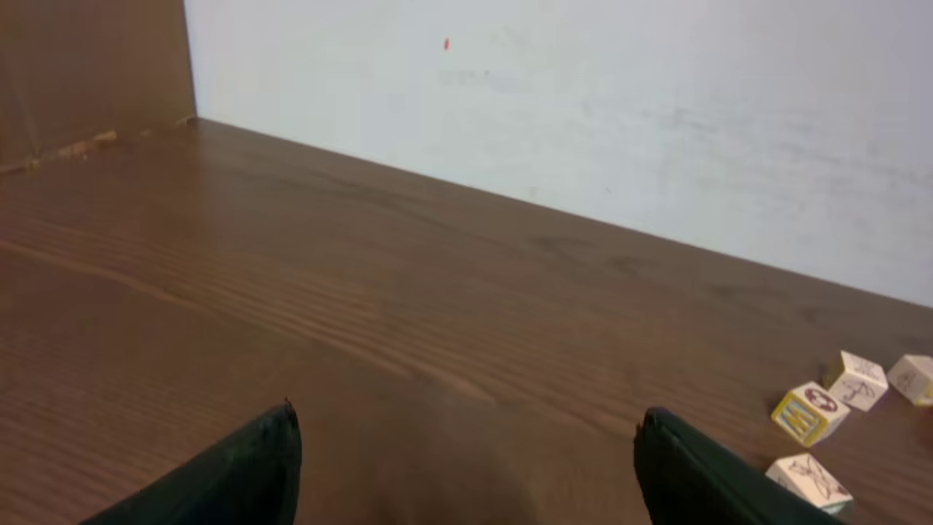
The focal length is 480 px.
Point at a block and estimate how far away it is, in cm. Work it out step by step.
Pixel: (811, 413)
Edges: (792, 435), (827, 392)
Size in the image = √((827 − 792)² + (435 − 392)²) = 55 px
True size ≈ 4.0 cm
Distance = focal length × true size ÷ size in the image = 480 × 4.0 ÷ 55 = 34.9 cm
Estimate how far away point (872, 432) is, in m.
0.359
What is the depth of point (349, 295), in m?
0.395
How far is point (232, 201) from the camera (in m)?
0.493
